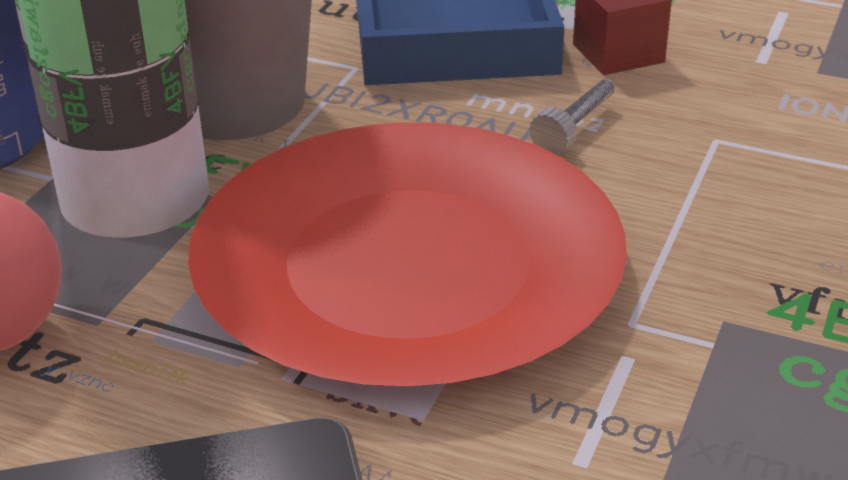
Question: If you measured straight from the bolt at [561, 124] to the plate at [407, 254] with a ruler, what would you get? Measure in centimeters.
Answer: 9.5 centimetres

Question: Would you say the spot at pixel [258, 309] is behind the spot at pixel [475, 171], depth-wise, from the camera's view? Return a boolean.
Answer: false

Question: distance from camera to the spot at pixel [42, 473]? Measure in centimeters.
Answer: 40.8 centimetres

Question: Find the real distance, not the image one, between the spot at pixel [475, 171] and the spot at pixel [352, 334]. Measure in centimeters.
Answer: 10.5 centimetres

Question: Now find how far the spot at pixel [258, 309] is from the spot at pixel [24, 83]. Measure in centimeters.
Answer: 16.0 centimetres

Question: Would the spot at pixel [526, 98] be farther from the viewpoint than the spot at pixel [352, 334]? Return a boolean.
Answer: true

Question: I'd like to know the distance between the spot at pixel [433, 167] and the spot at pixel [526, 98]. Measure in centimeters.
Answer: 8.1 centimetres

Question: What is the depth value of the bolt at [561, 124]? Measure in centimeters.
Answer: 54.9 centimetres

